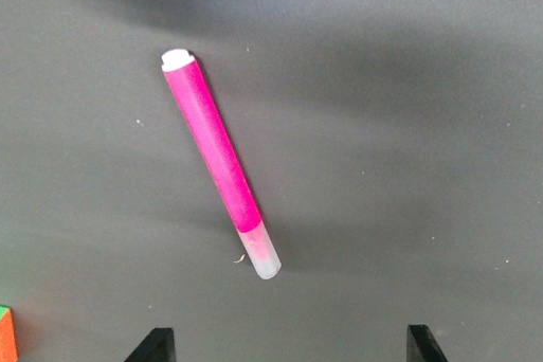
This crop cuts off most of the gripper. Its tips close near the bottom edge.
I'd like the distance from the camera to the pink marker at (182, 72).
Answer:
179 mm
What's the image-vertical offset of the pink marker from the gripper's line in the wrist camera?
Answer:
Up by 116 mm
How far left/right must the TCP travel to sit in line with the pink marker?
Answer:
Left by 49 mm
